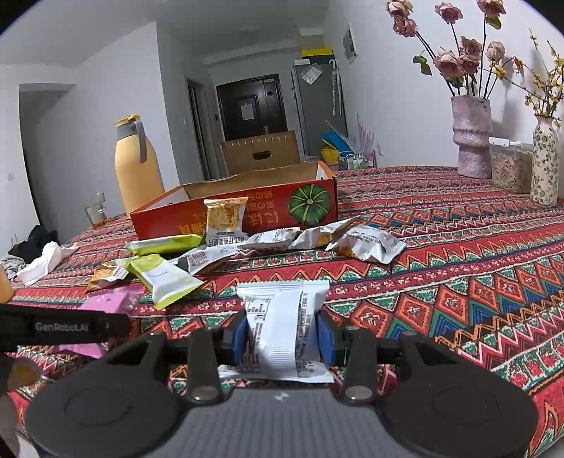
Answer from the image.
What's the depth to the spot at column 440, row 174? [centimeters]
The depth is 63.5 cm.
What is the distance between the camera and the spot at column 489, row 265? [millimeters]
209 mm.
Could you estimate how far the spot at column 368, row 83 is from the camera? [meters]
About 1.656 m from the camera.
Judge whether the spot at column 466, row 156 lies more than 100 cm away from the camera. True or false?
False.
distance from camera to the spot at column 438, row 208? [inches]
15.0 in from the camera.
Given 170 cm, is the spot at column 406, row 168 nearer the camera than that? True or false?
True.
